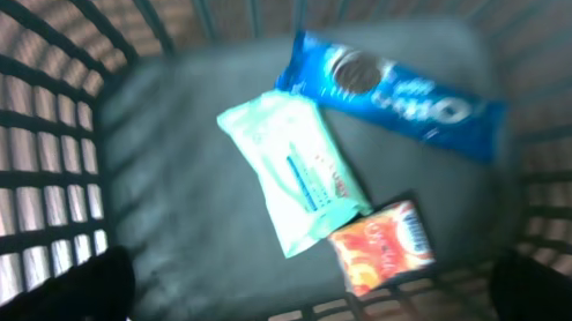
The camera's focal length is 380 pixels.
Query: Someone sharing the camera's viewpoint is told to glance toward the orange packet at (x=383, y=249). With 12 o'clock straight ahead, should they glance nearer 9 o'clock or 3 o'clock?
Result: 3 o'clock
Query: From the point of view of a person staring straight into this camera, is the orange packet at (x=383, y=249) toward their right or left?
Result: Left
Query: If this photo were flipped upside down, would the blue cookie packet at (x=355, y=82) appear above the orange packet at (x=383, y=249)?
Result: No
